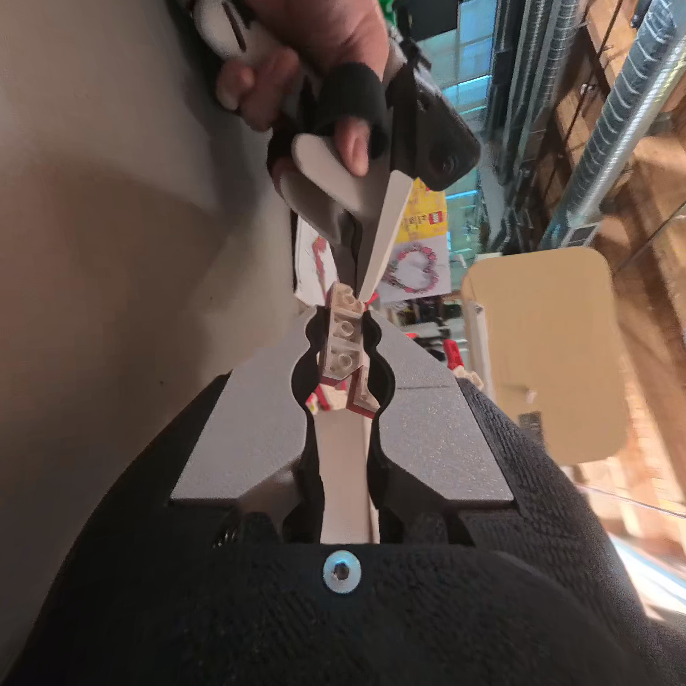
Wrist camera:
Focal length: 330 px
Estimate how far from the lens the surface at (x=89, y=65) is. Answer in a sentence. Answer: The range from the camera to the surface at (x=89, y=65) is 4.4in.
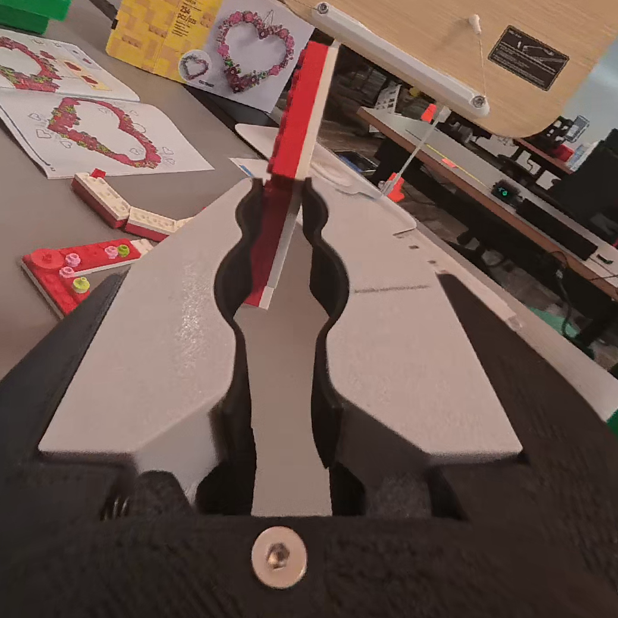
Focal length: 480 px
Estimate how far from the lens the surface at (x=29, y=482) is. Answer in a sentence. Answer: The range from the camera to the surface at (x=29, y=482) is 2.5in.
